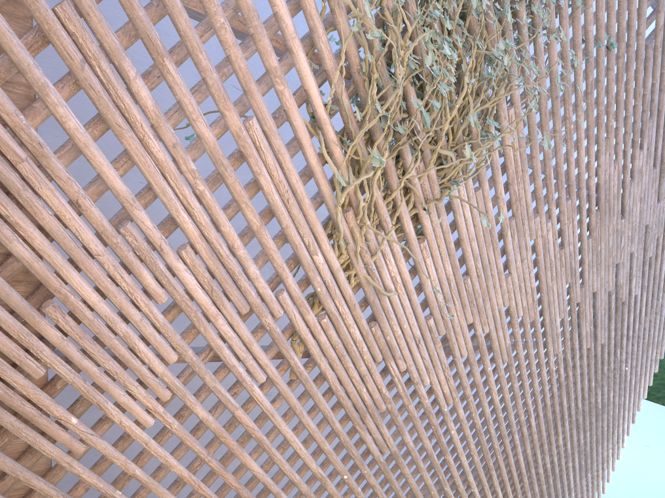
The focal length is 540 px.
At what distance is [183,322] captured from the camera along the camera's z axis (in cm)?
295

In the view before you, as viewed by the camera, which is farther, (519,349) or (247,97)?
(519,349)

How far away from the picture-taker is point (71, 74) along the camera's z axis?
48.9 inches

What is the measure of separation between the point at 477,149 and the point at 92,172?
1691 millimetres

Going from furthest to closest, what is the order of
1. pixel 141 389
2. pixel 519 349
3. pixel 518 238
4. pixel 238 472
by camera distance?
pixel 519 349 > pixel 518 238 > pixel 238 472 > pixel 141 389

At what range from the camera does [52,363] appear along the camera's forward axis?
116 cm

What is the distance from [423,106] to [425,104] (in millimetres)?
66

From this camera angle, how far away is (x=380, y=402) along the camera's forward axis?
195cm

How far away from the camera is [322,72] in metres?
1.66

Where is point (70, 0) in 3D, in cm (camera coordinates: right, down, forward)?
(-48, -42, 124)

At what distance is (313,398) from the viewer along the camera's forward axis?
1724mm

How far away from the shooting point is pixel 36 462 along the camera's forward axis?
4.02 feet

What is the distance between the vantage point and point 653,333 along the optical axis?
4043 millimetres

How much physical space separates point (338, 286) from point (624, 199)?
6.51ft

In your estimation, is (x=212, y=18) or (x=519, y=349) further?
(x=519, y=349)

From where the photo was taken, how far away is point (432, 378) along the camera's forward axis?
7.10 feet

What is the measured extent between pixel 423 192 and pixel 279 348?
2.33 ft

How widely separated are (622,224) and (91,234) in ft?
9.03

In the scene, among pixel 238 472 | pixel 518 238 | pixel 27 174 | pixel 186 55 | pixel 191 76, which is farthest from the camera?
pixel 191 76

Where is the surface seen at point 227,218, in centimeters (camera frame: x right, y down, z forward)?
(-26, -7, 144)

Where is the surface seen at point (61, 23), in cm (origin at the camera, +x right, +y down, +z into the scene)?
(-48, -37, 119)

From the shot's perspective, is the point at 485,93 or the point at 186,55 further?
the point at 485,93

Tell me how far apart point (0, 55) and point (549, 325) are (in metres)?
2.43
